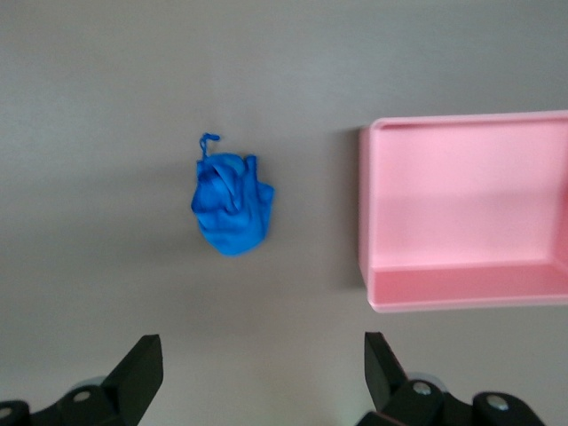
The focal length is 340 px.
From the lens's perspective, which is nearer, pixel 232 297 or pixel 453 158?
pixel 453 158

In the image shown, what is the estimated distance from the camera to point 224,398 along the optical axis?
0.601m

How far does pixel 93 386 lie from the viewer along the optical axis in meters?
0.111

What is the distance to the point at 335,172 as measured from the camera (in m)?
0.496

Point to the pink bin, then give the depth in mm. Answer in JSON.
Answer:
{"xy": [461, 287], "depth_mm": 480}

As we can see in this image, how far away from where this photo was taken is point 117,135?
1.574 ft

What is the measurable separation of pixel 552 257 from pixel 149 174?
2.049 feet

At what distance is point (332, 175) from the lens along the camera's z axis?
0.497 meters

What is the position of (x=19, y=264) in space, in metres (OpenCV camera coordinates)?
(-0.415, 0.077, 0.530)

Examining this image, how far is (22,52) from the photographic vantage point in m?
0.450

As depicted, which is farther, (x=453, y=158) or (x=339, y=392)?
(x=339, y=392)

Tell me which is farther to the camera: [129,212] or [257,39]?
[129,212]

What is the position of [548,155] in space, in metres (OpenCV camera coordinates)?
(0.379, -0.085, 0.491)

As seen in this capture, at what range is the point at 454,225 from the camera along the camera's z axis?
1.694 ft

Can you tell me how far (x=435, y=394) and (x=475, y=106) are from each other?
0.474m

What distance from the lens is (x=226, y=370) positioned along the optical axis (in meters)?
0.586

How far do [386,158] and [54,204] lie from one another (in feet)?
1.615

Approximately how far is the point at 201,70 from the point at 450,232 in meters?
0.429
